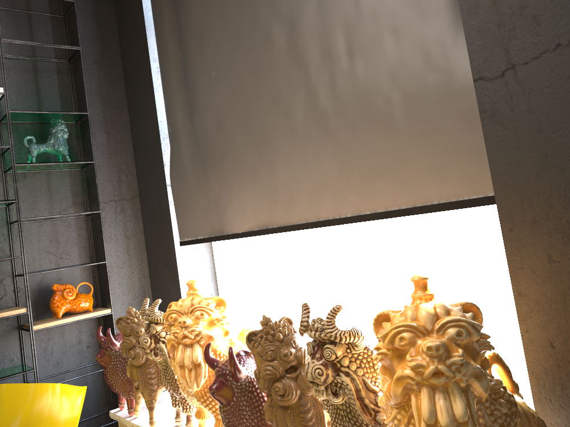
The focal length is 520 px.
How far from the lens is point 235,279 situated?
13.6ft

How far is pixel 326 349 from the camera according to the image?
1.40 metres

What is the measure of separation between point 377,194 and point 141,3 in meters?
2.34

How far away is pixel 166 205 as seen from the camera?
341cm

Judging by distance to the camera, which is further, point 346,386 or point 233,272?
point 233,272

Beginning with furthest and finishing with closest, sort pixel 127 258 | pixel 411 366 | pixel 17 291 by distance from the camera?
1. pixel 127 258
2. pixel 17 291
3. pixel 411 366

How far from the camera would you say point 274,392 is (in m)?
1.57

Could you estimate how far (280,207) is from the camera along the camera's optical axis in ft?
8.25

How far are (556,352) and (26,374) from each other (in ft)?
10.2

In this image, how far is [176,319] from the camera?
1.95 meters

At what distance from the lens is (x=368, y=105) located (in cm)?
202

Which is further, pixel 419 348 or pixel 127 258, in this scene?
pixel 127 258

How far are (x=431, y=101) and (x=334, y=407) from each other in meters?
1.06

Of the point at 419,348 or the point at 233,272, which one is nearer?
the point at 419,348

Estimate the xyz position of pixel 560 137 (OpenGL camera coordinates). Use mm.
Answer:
(695, 193, -1297)

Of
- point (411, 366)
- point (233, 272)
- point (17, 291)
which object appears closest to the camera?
point (411, 366)

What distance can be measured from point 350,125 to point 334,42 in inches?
14.4

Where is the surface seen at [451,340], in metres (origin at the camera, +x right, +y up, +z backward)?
(0.35, -0.27, -1.11)

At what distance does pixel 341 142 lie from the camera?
215 centimetres

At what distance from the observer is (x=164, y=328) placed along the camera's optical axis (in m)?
2.01

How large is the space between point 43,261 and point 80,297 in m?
0.37

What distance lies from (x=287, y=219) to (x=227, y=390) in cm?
95

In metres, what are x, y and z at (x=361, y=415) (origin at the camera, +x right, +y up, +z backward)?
(0.20, -0.53, -1.39)
